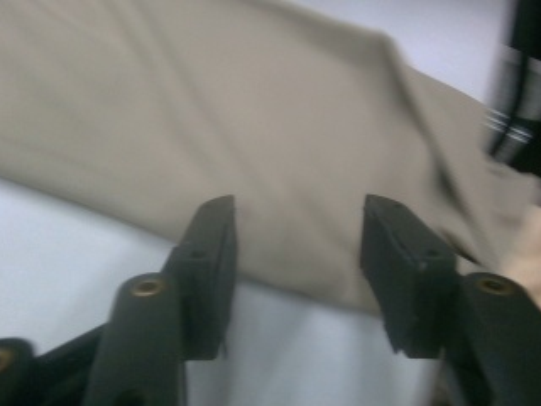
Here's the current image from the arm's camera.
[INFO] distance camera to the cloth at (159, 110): 14.4 cm
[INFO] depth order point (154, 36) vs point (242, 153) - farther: point (154, 36)
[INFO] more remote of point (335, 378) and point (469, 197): point (469, 197)
